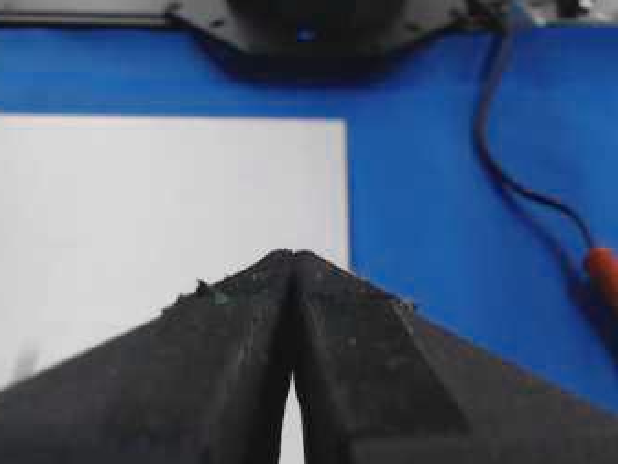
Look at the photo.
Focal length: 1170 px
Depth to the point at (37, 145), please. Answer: 673 mm
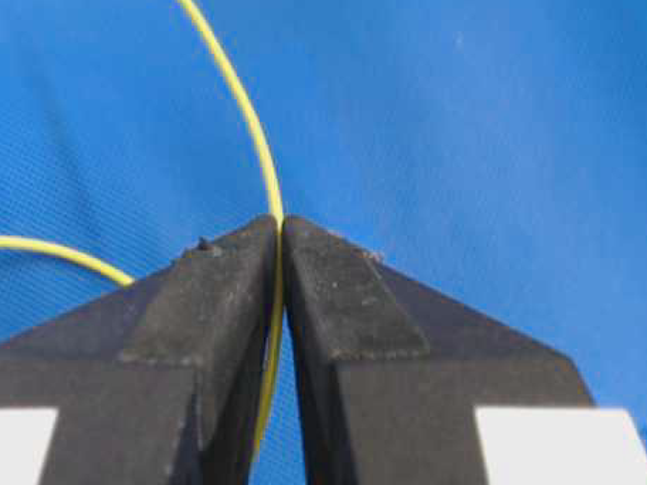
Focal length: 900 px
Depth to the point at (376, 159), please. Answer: 239 mm
